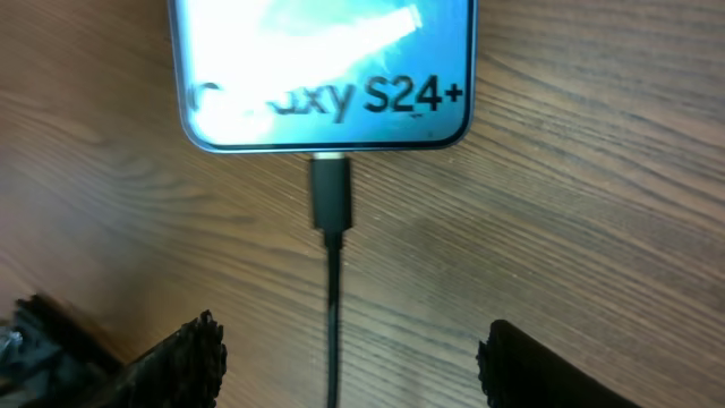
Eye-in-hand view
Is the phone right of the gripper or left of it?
left
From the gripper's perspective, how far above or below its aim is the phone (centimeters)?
6.2cm up
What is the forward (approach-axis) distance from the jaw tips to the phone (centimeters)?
about 2.5cm
